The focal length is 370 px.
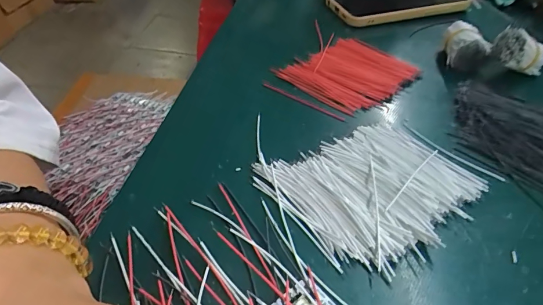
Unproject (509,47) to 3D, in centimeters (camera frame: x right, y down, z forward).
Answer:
(21.7, -9.6, 33.4)

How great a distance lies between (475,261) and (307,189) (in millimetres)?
104

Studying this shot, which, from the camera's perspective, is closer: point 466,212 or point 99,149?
point 466,212

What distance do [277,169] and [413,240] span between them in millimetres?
95

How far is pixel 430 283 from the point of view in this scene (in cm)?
19.9

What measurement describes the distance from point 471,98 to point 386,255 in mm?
184

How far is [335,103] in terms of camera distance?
1.033ft

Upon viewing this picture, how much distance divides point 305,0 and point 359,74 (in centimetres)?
45.1

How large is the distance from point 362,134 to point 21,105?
0.26 metres

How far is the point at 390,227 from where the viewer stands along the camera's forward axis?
0.21 m

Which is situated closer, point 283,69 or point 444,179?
point 444,179

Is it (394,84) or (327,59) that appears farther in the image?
(327,59)

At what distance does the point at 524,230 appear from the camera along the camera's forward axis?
0.737ft

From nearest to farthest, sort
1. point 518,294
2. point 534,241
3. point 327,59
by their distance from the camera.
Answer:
point 518,294 < point 534,241 < point 327,59

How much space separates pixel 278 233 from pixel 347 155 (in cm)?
7.9

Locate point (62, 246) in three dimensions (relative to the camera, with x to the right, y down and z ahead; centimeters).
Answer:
(-9.4, 4.3, 16.6)

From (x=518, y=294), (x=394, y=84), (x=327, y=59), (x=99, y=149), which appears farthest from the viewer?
(x=99, y=149)

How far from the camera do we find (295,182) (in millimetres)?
242

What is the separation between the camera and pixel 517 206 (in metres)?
0.24

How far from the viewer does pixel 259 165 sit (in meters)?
0.25

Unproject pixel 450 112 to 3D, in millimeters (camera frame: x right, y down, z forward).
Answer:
(151, -34, 309)

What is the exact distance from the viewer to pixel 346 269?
204 mm

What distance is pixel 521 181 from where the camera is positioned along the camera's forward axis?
255mm
